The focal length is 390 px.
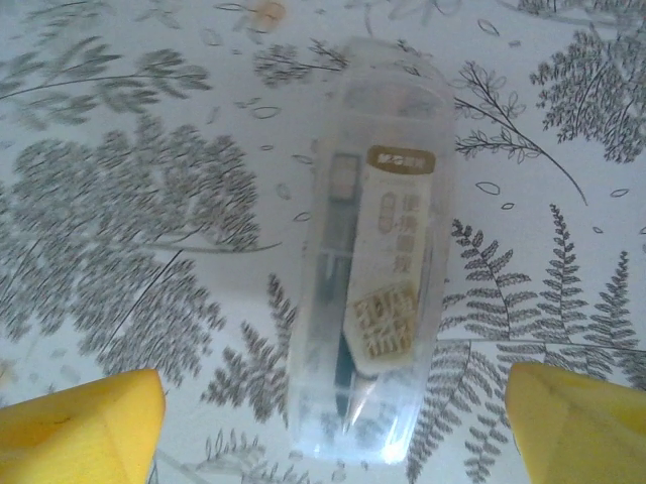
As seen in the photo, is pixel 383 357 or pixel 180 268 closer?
pixel 383 357

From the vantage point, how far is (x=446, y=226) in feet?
0.452

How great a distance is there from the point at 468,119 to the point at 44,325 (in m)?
0.185

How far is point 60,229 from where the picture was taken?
160 mm

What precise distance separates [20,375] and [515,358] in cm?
19.2

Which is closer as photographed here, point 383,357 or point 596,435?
point 596,435

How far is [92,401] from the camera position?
75 mm

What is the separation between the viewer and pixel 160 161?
156 millimetres

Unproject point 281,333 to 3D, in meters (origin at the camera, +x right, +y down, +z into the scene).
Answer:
(-0.017, 0.034, 0.147)

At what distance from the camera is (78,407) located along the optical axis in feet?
0.238

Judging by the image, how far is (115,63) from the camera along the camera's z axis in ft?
0.528

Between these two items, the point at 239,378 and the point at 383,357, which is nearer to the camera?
the point at 383,357

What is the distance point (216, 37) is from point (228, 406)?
14.4 cm

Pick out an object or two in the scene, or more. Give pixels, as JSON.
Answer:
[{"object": "clear plastic pencil case", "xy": [373, 262]}]

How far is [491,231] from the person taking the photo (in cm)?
14.0

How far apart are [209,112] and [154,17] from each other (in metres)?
0.048

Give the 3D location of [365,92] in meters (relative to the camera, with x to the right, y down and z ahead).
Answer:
(0.015, -0.056, 0.145)

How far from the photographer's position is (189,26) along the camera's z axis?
15.8cm
